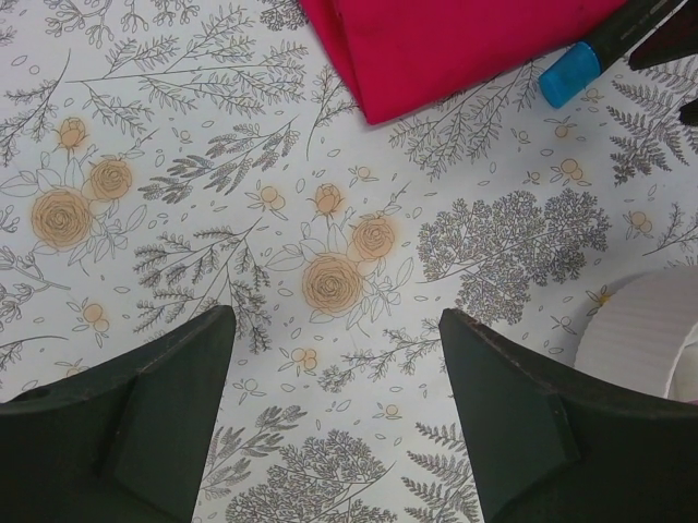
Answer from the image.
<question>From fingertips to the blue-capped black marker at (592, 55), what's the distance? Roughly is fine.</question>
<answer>around 25 centimeters</answer>
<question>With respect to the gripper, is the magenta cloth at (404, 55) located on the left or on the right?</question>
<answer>right</answer>
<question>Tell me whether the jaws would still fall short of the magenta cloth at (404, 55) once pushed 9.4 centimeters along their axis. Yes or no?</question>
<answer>yes</answer>
